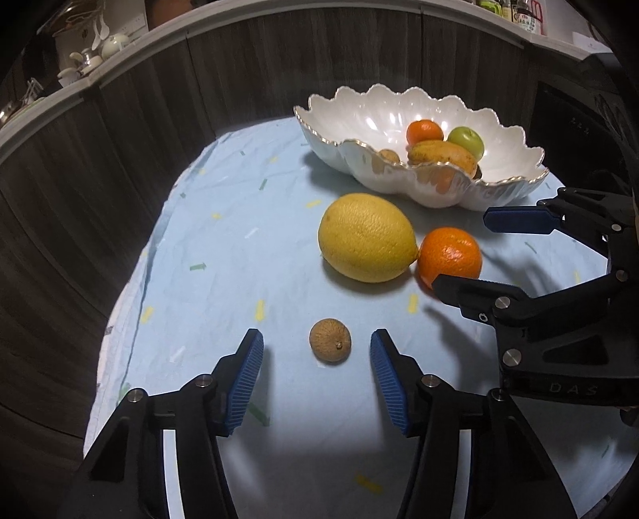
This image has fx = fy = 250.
**Question:** With pixel x growing to the right, is the x of the big yellow fruit at (x=364, y=236) minus the x of the green apple negative or positive?
**Answer:** negative

**Question:** Suppose the robot picks up the big yellow fruit at (x=364, y=236), then the green apple. Which way does its hand move between the picks, left or right?
**Answer:** right

**Question:** Compared with the small brown fruit at (x=329, y=337), is the big yellow fruit at (x=364, y=236) the object that calls for a wider grip from the robot hand?
**Answer:** yes

**Question:** If a fog effect that thickens with distance were added to this image, which of the green apple or the big yellow fruit at (x=364, y=236) would stay more clearly visible?
**Answer:** the big yellow fruit

**Question:** If the image is revealed gradually from the bottom up, which of the green apple or the big yellow fruit at (x=364, y=236) appears first?
**Answer:** the big yellow fruit

